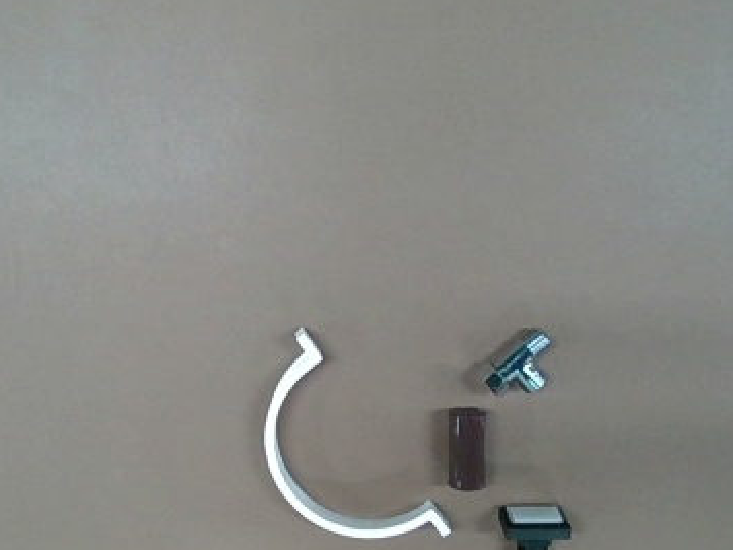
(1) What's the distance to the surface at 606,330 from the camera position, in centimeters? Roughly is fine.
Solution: 64
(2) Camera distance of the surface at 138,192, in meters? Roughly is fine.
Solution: 0.62
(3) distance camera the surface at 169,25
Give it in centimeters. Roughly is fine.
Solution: 61
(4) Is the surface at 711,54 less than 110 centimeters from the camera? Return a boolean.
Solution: True
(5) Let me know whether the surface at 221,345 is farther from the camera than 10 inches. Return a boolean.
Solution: True
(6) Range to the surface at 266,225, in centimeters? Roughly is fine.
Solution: 63
